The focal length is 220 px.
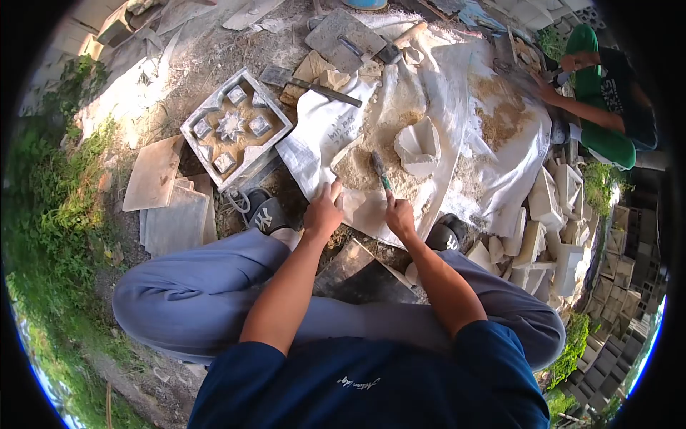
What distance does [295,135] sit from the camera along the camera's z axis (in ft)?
1.500

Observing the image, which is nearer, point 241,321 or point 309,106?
point 241,321

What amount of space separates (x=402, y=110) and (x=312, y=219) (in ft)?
1.415

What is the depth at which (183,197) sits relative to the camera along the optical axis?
1.713ft

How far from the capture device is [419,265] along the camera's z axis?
0.454 metres

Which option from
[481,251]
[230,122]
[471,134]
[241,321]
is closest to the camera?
[241,321]

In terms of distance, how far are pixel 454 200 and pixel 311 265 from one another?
0.485 meters

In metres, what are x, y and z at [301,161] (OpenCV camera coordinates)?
(-0.091, -0.149, 0.521)

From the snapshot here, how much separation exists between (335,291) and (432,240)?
1.050 feet

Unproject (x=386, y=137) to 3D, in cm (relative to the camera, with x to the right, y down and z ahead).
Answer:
(14.2, -24.5, 60.0)

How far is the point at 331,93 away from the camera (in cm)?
52.4

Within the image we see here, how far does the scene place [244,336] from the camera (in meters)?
0.272

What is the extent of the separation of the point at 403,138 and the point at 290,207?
0.369 metres

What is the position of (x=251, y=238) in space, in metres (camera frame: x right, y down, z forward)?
(-0.198, 0.037, 0.473)

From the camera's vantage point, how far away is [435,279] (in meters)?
0.406

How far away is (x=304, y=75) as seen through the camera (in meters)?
0.532

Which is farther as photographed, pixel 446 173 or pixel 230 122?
pixel 446 173

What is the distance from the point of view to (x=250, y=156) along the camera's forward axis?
45.8 cm

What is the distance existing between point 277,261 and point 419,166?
1.412 feet

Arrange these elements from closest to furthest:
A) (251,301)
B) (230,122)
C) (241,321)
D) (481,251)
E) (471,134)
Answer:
(241,321) < (251,301) < (230,122) < (471,134) < (481,251)

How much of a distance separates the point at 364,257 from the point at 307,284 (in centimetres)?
17.9

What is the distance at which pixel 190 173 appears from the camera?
1.878ft
